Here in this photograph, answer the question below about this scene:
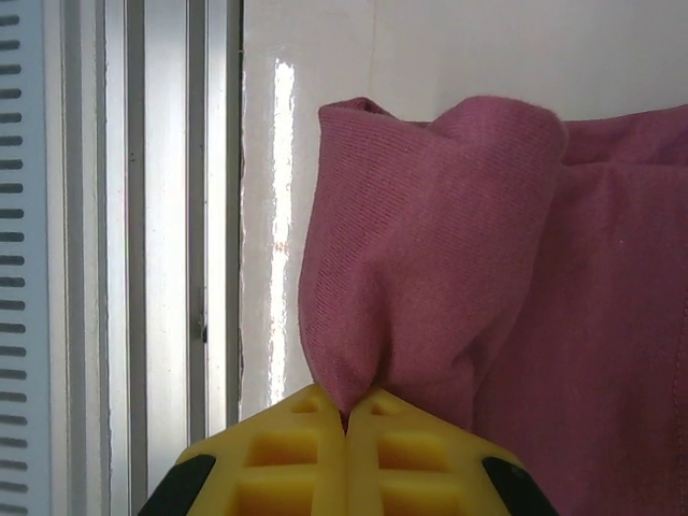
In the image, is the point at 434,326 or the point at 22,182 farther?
the point at 22,182

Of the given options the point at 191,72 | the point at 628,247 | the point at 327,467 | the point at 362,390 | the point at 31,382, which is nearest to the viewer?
the point at 327,467

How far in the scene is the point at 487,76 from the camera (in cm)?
15.7

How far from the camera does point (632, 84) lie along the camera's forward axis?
0.486 feet

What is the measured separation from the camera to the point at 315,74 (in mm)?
170

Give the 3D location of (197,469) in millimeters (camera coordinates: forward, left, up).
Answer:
(60, 21, -30)

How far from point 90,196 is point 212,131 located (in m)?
0.066

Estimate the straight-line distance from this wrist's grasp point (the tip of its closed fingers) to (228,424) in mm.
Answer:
110

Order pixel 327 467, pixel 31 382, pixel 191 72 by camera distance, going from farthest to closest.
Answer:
1. pixel 31 382
2. pixel 191 72
3. pixel 327 467

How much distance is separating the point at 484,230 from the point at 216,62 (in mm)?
148

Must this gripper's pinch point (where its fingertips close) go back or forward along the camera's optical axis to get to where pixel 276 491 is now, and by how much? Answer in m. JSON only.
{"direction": "back", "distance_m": 0.035}

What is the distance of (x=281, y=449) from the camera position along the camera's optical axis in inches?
2.85

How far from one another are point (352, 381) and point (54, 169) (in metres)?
0.187

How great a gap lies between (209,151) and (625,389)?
0.603 feet

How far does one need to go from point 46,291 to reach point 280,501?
0.624ft

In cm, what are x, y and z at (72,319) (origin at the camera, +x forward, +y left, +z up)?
(19.5, 12.5, -2.9)

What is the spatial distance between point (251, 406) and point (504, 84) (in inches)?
6.48

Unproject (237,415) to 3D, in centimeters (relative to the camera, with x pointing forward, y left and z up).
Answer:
(18.2, 4.5, -6.8)

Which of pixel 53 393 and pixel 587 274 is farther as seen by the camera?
pixel 53 393

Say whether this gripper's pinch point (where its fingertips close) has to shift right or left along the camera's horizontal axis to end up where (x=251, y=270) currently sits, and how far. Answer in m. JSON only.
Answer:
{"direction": "left", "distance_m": 0.040}

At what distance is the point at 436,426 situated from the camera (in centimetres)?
7.3

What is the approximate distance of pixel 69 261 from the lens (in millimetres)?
194

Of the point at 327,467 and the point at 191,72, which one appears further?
the point at 191,72

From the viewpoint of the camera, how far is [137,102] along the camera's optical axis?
184 millimetres

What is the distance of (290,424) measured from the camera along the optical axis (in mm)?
74

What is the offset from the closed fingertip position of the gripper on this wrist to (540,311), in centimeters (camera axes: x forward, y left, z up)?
(5.5, -6.9, 1.5)

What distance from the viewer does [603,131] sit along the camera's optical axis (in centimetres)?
14.6
